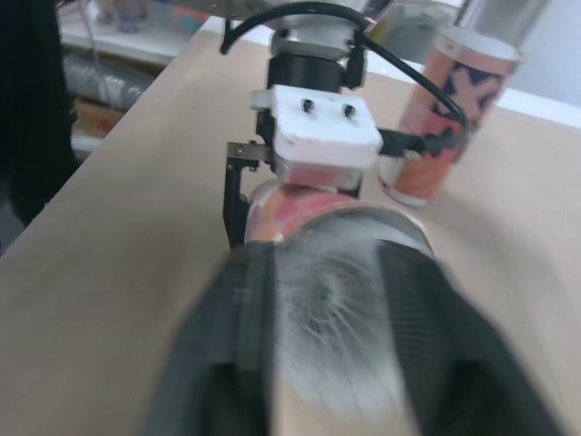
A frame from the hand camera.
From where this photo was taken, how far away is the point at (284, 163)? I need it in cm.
Approximately 15.9 centimetres

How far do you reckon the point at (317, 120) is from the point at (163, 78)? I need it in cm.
Approximately 34.6 centimetres

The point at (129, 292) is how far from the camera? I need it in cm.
Approximately 22.9 centimetres

